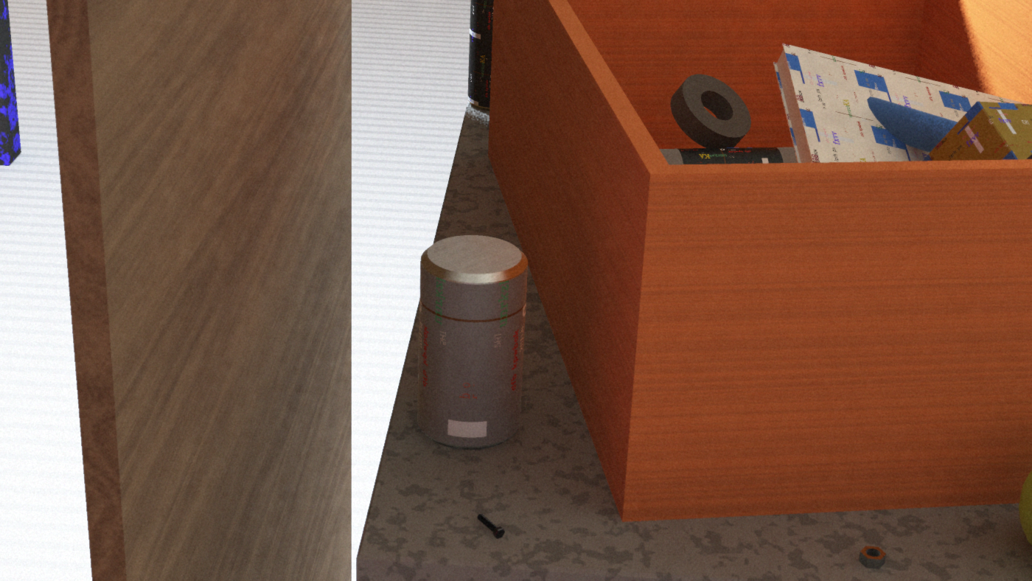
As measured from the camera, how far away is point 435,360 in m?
1.047

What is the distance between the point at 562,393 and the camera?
1142 mm

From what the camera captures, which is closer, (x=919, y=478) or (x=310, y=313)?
(x=919, y=478)

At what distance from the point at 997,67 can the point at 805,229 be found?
51.6cm

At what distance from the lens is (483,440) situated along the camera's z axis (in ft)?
3.492

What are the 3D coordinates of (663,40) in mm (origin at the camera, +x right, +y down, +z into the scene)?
(130, -221, 1500)

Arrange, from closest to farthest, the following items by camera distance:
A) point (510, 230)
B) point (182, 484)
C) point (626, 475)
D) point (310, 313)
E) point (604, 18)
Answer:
point (626, 475), point (182, 484), point (510, 230), point (604, 18), point (310, 313)

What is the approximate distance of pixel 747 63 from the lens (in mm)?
1522

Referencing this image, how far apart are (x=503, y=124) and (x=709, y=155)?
17.9 centimetres

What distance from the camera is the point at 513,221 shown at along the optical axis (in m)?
1.396

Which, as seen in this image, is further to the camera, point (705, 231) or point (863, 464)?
point (863, 464)

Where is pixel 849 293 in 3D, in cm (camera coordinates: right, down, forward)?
(18.8, 0.2, 95.9)

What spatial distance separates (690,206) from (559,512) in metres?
0.210

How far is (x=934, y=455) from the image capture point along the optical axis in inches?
39.98

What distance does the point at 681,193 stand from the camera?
0.916 metres

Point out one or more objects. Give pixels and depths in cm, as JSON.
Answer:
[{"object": "bolt", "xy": [492, 526], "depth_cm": 98.5}]

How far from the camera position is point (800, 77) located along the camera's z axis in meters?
1.181

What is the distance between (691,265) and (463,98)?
3064 mm
